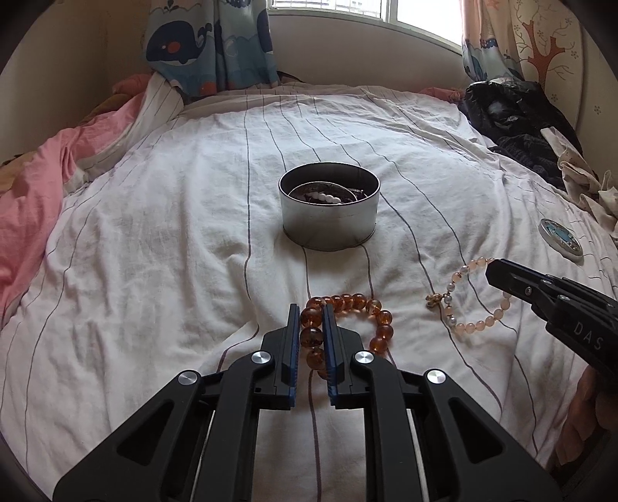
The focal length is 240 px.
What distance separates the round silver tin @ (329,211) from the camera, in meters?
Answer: approx. 0.190 m
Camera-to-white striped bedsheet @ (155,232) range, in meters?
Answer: approx. 0.201 m
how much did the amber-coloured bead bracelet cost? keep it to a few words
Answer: can't tell from the photo
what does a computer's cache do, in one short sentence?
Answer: it keeps often-used data close by so it can be fetched faster.
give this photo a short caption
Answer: bead bracelets and a tin on a bed
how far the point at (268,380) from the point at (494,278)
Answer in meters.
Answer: approx. 0.154 m
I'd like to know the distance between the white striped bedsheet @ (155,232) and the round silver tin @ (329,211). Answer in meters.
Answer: approx. 0.169 m
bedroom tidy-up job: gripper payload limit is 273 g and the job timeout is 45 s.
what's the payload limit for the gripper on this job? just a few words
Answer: 273 g
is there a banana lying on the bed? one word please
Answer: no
